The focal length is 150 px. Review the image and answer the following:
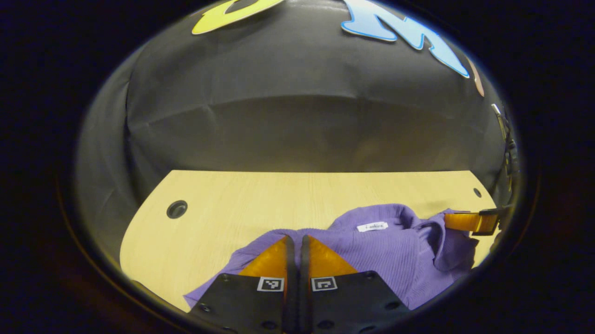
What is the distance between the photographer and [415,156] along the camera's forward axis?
306mm

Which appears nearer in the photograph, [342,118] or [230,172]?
[342,118]

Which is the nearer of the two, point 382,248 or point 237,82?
point 382,248

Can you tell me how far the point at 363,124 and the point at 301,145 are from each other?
142 millimetres

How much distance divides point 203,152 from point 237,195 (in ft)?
0.596

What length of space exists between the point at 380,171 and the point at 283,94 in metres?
0.308

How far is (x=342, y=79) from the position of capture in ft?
0.719

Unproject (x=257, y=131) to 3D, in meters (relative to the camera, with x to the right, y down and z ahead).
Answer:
(-0.084, -0.097, 0.294)

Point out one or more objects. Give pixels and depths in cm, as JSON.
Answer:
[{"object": "purple garment", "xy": [371, 250], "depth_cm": 13.2}, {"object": "wooden table", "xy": [223, 203], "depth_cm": 25.1}]

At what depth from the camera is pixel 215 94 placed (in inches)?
9.64

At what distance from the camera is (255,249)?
136 millimetres

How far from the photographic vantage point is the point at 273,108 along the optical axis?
0.263 meters

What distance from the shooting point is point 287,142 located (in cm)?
30.7

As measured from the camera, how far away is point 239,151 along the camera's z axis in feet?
1.068

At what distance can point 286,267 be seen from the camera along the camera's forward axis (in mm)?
82

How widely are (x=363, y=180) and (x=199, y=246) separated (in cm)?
34.9

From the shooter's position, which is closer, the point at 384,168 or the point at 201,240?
the point at 201,240

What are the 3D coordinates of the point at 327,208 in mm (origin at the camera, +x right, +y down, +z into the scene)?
(53, 72, 247)
